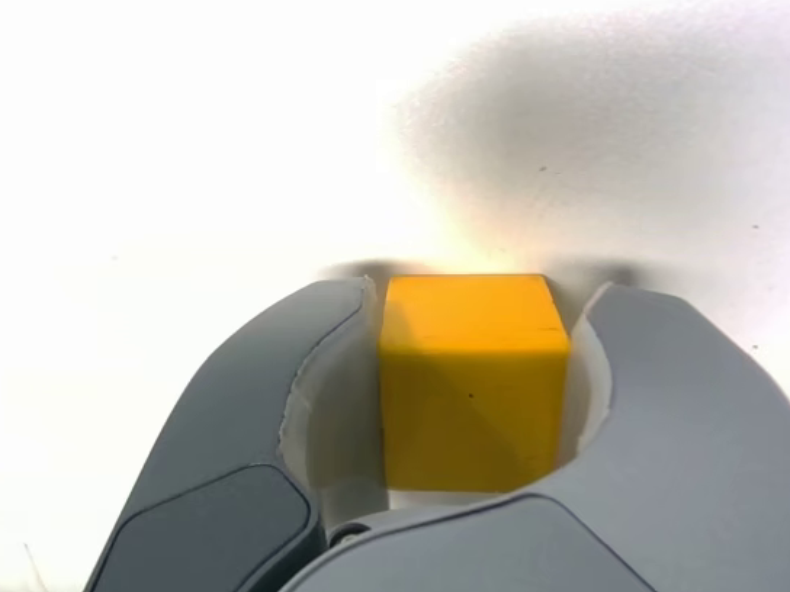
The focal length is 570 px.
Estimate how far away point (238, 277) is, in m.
0.16
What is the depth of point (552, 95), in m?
0.13
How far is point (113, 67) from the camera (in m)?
0.14
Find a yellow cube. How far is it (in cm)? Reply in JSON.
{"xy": [471, 380], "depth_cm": 11.5}
